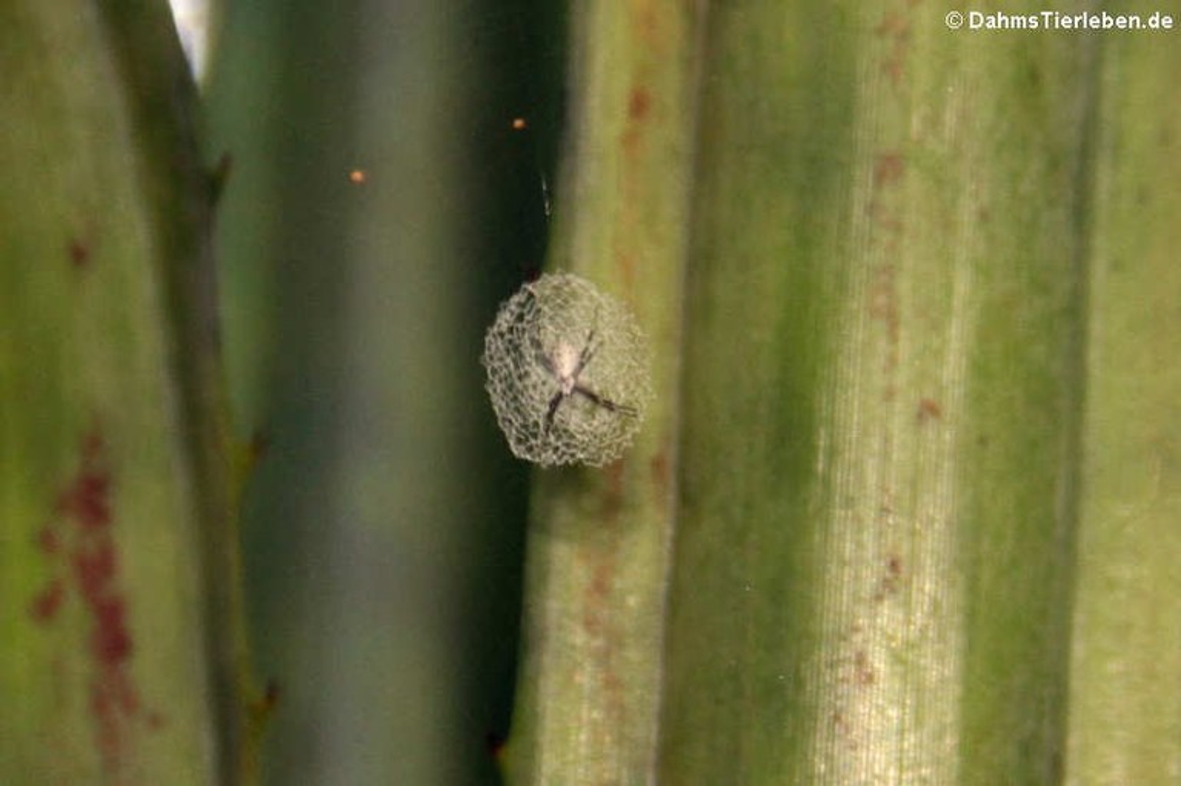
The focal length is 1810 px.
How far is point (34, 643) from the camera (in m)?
0.204
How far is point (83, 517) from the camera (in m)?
0.206
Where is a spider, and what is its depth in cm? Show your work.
Pixel: (571, 376)
Endpoints: (538, 345), (626, 416)
Size in the image = sqrt((626 - 538)^2 + (416 - 345)^2) = 113 px
Physical size ≈ 1.4 cm
Depth = focal length * physical size / size in the image = 1810 * 1.4 / 113 = 22.4 cm
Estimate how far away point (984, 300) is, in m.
0.208
